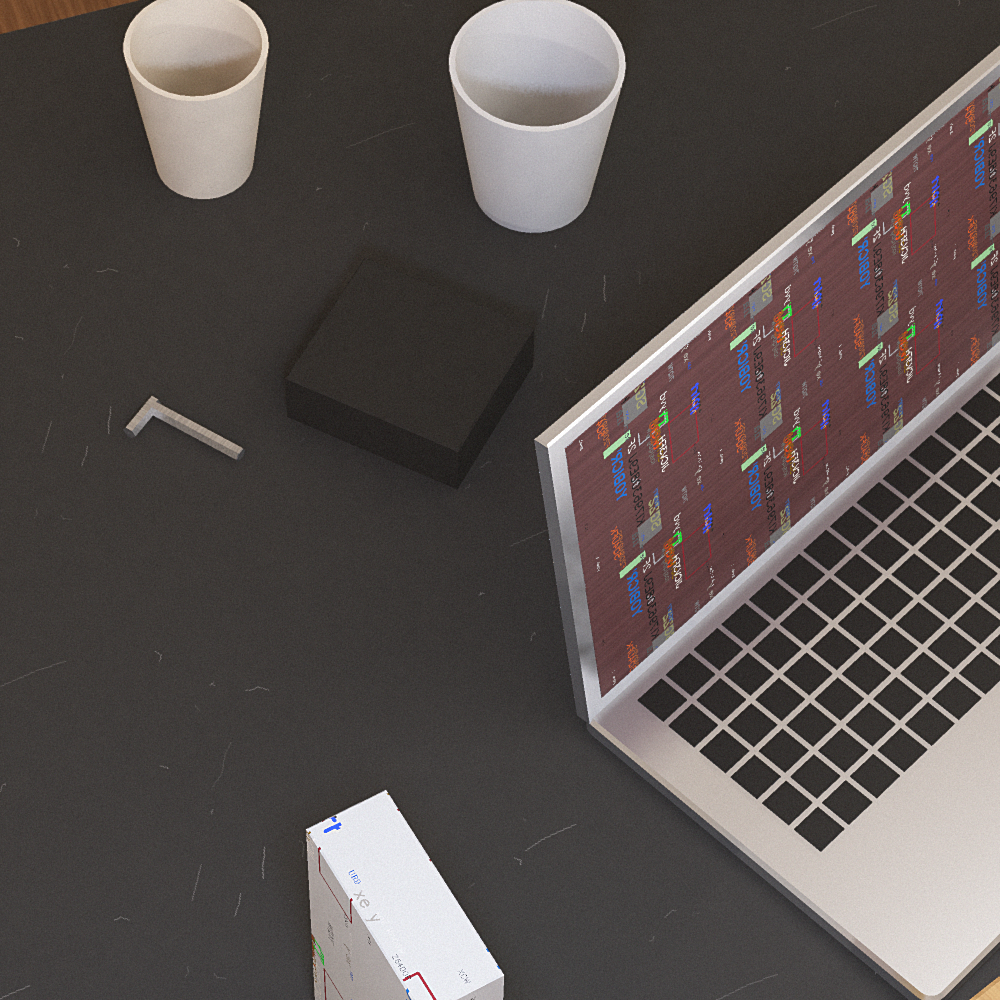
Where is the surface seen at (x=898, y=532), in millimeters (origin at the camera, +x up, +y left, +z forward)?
(-15, -187, 1765)

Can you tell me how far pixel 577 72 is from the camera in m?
1.860

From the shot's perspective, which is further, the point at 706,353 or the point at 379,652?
the point at 379,652

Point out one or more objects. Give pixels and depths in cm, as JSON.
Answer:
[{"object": "cup", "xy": [535, 88], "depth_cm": 187.8}]

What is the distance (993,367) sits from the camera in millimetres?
1820

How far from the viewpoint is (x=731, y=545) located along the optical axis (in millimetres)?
1722

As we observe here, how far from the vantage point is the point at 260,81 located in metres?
1.826

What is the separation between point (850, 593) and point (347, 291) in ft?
0.931

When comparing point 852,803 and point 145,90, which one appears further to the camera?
point 145,90

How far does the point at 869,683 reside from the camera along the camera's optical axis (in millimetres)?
1719

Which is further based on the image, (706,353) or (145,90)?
(145,90)

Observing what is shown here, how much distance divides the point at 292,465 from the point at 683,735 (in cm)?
23.9

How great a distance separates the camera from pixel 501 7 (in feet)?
6.013

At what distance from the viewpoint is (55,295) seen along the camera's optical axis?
72.78 inches

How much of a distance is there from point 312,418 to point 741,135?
281 millimetres

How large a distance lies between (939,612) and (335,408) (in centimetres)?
30.0

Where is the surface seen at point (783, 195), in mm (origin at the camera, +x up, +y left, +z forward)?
(153, -142, 1891)

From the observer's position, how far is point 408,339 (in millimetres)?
1796
